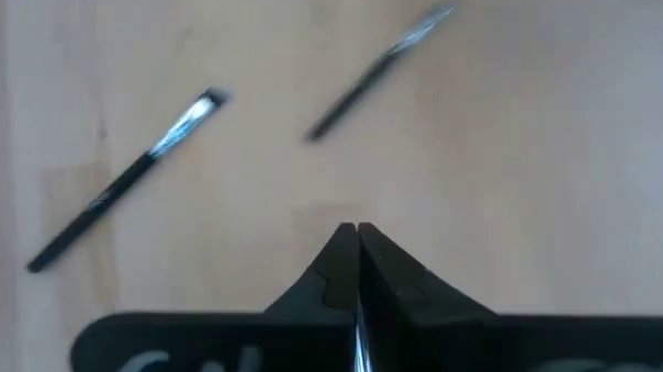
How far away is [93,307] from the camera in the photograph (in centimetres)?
18.3

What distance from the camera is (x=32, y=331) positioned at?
17.7 centimetres

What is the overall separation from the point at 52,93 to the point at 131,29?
0.061 metres

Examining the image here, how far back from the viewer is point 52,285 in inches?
7.19

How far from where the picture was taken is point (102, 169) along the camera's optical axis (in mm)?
199

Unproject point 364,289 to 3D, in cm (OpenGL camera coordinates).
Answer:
(0.8, -2.5, -8.8)

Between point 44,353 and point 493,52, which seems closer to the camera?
point 44,353

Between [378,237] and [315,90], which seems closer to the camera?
[378,237]

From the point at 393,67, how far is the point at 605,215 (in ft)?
0.563

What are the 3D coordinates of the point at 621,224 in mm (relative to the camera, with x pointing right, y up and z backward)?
(192, -25, -238)

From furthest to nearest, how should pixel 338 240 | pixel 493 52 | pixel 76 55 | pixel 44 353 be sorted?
pixel 493 52 → pixel 76 55 → pixel 44 353 → pixel 338 240

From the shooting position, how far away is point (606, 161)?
0.247m

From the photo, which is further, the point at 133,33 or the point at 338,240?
the point at 133,33

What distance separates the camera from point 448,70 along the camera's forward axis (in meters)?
0.247

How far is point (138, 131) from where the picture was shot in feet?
0.679

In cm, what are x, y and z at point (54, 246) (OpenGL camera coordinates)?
(-14.6, -3.2, -18.4)

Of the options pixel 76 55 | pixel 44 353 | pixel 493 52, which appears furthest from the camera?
pixel 493 52

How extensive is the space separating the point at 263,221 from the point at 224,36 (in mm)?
122

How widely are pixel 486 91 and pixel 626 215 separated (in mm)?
124

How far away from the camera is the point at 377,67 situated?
23.9 centimetres

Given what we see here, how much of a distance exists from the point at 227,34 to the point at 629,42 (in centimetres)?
29.8

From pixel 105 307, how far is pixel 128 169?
0.246 feet

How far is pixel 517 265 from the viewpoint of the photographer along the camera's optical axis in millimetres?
221
